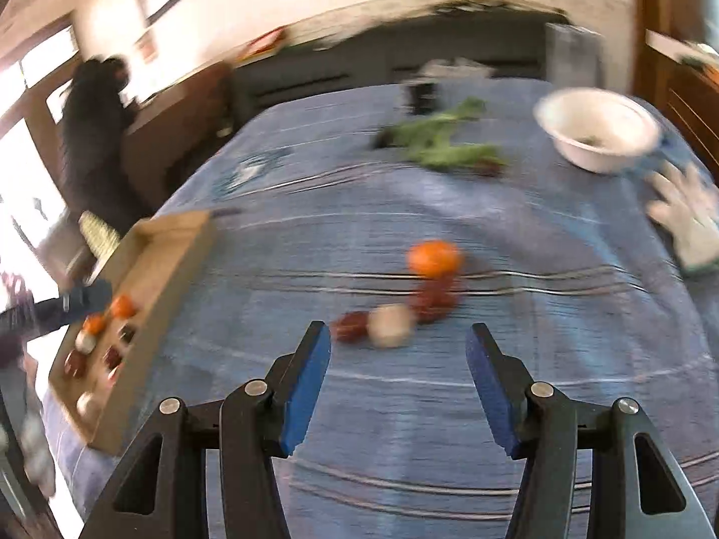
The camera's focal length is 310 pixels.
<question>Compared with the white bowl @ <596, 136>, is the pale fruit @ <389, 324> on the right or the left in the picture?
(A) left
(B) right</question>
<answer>A</answer>
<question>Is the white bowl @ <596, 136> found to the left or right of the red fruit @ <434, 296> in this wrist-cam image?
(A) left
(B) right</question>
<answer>B</answer>
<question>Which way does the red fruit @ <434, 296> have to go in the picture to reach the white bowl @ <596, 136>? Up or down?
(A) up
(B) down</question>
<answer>A</answer>
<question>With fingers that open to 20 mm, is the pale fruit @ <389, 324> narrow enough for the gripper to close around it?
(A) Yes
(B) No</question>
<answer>B</answer>
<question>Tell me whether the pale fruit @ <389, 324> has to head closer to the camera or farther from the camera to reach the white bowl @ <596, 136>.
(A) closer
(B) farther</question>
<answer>B</answer>
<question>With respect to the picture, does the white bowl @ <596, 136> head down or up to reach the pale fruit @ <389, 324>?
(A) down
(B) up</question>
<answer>A</answer>
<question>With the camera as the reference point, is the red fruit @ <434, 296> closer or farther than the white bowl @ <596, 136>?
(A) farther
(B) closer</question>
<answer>B</answer>
